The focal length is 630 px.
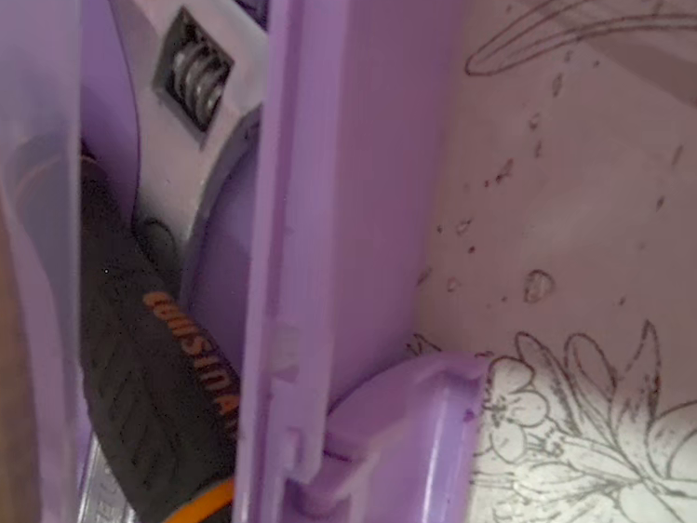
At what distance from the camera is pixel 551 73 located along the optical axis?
12.6 centimetres

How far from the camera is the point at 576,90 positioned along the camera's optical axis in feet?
0.409

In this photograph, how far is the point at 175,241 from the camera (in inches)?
6.11

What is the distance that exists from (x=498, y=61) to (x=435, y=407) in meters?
0.065

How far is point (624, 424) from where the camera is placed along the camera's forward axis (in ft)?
0.421

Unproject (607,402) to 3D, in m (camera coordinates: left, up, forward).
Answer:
(-0.050, -0.026, 0.129)

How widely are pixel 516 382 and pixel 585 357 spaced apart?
0.014 m

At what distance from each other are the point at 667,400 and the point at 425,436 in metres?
0.045

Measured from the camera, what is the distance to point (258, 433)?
0.087 metres

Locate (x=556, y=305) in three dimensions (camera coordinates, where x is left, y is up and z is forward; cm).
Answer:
(-4.0, -0.9, 13.1)

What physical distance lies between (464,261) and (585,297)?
24 millimetres

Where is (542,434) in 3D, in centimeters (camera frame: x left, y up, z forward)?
(-3.9, -3.4, 13.5)

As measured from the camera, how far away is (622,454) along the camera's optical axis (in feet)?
0.425

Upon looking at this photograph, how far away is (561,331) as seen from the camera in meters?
0.131

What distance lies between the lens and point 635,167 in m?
0.122

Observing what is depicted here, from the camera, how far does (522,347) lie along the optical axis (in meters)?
0.135
